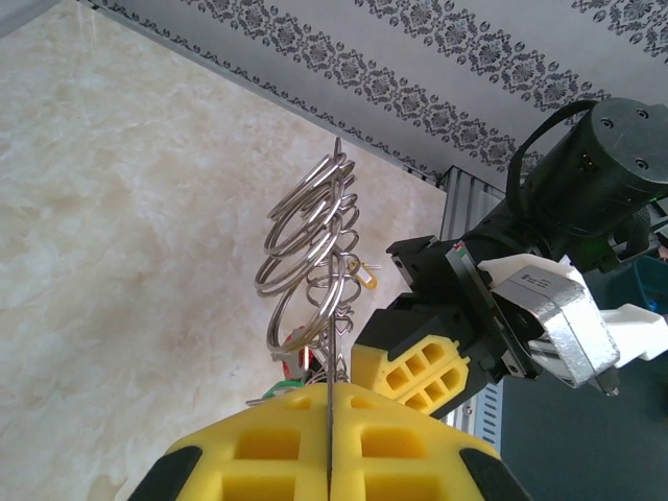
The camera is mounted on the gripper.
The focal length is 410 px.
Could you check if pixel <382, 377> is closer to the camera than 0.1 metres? No
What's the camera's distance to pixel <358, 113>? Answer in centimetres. 75.5 centimetres
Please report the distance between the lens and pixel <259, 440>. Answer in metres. 0.073 metres
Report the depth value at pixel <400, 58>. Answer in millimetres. 658 millimetres
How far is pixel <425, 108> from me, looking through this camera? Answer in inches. 27.9 inches
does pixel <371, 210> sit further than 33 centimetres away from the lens Yes
